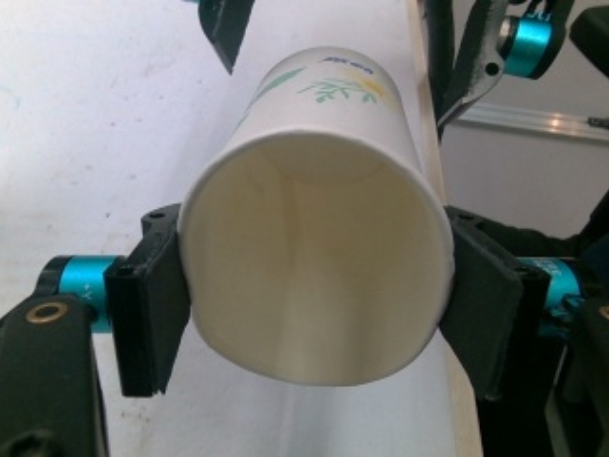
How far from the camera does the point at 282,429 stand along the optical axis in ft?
0.618

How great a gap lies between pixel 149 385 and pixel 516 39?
0.131 m

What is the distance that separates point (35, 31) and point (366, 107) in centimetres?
39.7

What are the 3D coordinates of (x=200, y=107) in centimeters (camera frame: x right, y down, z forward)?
(-7.8, -9.0, 30.3)

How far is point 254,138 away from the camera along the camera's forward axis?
0.076 m

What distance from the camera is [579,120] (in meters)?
1.166

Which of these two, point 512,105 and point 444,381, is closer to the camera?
point 444,381

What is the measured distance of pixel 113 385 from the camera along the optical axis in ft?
0.632

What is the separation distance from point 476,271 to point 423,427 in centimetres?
13.9

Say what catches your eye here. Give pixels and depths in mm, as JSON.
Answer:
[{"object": "cup", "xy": [314, 277], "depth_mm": 120}]

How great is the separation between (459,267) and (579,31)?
0.319m

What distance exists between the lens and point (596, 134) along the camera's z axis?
113.7 cm

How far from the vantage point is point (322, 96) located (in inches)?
3.50

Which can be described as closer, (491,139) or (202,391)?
(202,391)

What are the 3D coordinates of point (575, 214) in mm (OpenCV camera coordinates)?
(617, -33, 994)

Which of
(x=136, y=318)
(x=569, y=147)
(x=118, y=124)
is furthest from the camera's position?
(x=569, y=147)

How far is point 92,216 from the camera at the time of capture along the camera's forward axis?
0.245 m

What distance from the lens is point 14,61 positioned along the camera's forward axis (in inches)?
12.81
